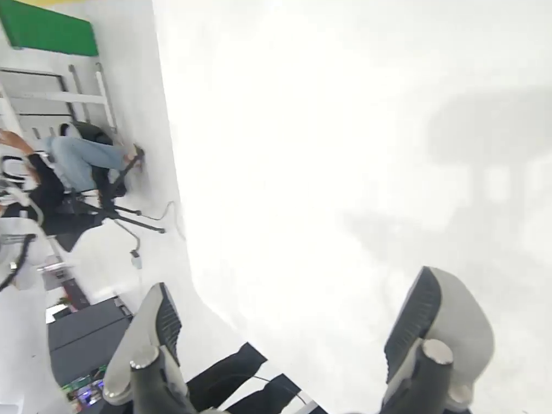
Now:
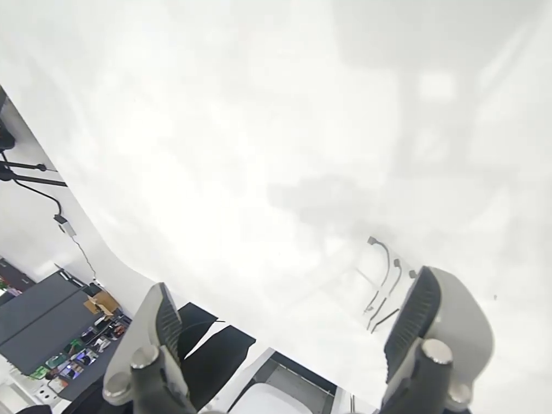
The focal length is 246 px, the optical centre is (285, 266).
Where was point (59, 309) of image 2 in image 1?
[102, 332]
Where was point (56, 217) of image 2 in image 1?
[132, 251]
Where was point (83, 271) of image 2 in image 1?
[133, 301]
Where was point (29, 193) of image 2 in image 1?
[120, 230]
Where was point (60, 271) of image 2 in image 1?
[114, 298]
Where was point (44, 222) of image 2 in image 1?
[119, 254]
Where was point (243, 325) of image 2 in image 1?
[292, 371]
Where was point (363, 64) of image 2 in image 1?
[438, 196]
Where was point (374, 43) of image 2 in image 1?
[446, 187]
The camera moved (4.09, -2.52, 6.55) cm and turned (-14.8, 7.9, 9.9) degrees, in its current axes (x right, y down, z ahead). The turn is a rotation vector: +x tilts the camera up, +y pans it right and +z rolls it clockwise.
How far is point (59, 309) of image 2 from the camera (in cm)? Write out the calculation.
Match in image 1: (102, 332)
Lens distortion: small
Without the rotation = (102, 332) rotated by (14.8, -7.9, -9.9) degrees = (66, 306)
Shift in x = 66 - 59 = 7 px, too small to triangulate
Depth by eye ≈ 430.8 cm
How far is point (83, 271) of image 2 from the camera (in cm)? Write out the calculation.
Match in image 1: (133, 301)
Lens distortion: small
Without the rotation = (133, 301) rotated by (14.8, -7.9, -9.9) degrees = (89, 269)
Shift in x = 89 - 83 = 6 px, too small to triangulate
Depth by eye ≈ 387.7 cm
